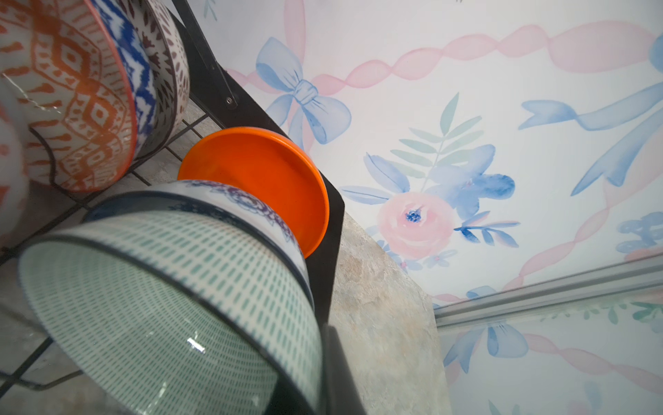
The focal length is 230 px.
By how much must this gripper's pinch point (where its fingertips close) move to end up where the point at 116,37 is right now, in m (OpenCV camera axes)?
(-0.090, -0.121, 0.008)

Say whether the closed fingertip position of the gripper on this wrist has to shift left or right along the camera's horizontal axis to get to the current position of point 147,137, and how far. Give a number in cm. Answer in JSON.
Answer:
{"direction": "left", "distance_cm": 9.9}

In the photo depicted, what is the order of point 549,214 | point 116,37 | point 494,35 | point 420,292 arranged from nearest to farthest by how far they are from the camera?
point 116,37, point 494,35, point 549,214, point 420,292

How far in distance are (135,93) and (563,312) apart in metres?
0.626

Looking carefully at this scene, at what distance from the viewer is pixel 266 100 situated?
33.1cm

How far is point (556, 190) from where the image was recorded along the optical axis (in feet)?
1.054

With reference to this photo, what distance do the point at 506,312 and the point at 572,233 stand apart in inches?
7.00

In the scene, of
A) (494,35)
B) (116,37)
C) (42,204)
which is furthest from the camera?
(494,35)

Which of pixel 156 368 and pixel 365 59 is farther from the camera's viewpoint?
pixel 365 59

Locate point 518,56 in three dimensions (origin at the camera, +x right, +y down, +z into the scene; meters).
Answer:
(0.217, -0.151, 0.249)

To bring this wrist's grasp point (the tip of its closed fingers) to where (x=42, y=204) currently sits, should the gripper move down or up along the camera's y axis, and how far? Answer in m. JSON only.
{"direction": "up", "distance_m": 0.052}

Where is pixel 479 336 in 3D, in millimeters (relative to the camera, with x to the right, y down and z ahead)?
(324, 239, 462)

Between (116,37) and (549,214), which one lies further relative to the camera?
(549,214)

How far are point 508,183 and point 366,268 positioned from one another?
233 millimetres

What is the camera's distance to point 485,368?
424 mm

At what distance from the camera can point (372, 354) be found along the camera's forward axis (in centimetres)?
29.8

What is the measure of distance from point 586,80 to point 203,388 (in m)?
0.428

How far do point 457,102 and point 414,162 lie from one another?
8.6cm

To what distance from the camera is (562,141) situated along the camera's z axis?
0.939 ft

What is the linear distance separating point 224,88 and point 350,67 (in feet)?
0.507

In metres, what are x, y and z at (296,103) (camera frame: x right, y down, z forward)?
(-0.029, -0.136, 0.326)

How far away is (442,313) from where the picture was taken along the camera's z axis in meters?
0.509

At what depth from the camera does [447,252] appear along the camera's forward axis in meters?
0.426

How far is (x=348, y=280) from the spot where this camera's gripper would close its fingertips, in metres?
0.242

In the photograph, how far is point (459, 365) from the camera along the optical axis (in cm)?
45.5

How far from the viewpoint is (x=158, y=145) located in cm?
15.7

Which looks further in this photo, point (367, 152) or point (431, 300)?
point (431, 300)
